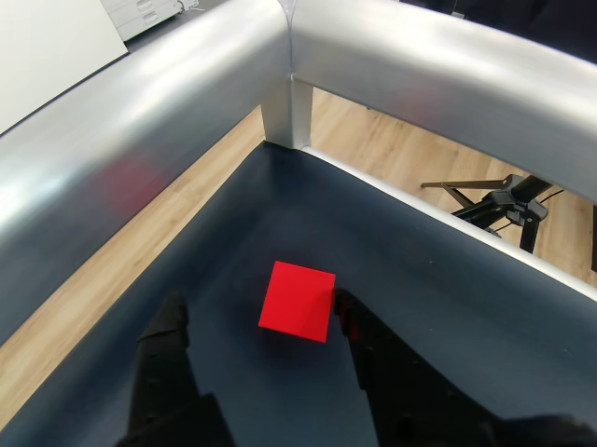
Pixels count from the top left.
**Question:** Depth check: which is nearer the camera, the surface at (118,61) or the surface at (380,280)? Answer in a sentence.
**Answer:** The surface at (118,61) is nearer the lens.

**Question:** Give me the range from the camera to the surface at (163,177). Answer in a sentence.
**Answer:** I'd estimate 8.5 cm.

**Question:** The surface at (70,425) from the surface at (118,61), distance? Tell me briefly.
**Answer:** Best guess: 16.1 cm.

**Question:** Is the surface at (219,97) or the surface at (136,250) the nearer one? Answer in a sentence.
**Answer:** The surface at (219,97) is nearer.

